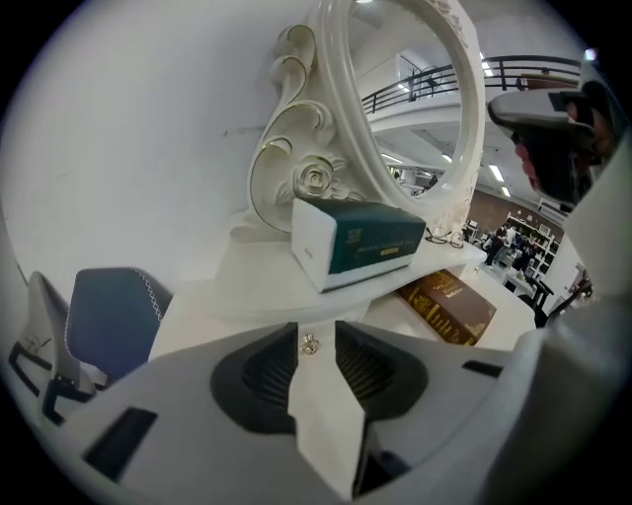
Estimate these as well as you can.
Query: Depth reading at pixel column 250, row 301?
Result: roughly 13.3 centimetres
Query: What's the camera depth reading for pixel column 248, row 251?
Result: roughly 21.6 centimetres
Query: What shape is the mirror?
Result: The mirror is oval.
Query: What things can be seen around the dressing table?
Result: There is an ornate mirror, two boxes or thick books, a pair of glasses, a small knob and a bag with a chain strap.
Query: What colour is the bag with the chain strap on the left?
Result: The bag is dark blue.
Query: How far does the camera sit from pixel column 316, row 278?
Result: roughly 15.3 centimetres
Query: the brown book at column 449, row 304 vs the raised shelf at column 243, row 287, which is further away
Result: the brown book
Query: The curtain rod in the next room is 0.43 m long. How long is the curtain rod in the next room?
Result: 0.43 m
